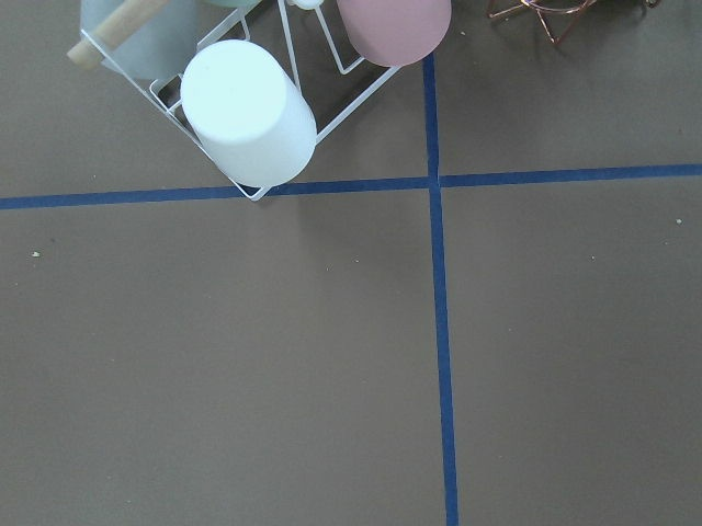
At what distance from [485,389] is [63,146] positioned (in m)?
0.417

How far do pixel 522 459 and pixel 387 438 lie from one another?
11.0 cm

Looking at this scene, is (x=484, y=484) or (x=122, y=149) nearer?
(x=484, y=484)

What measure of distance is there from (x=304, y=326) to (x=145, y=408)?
0.492 ft

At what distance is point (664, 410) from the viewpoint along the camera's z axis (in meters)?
0.408

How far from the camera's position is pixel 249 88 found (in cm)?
27.0

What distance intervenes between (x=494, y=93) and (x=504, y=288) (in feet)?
0.543

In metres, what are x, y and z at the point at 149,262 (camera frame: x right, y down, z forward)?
(-0.172, -0.003, 0.435)

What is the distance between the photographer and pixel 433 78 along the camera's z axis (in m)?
0.435

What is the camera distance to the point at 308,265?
429 mm

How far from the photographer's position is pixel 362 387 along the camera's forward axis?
0.421 m

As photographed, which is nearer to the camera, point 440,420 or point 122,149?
point 440,420

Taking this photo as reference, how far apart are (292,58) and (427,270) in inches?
7.63

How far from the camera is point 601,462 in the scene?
40.8 cm

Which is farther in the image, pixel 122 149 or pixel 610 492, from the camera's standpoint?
pixel 122 149

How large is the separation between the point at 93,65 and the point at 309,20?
22.5 cm

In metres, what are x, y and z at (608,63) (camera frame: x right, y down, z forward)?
(0.217, -0.172, 0.429)

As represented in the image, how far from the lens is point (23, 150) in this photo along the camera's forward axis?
1.467ft

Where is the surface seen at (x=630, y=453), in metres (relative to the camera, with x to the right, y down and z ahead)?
(0.223, 0.150, 0.408)

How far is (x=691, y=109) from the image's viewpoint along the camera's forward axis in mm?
423

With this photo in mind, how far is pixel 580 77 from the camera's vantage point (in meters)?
0.430
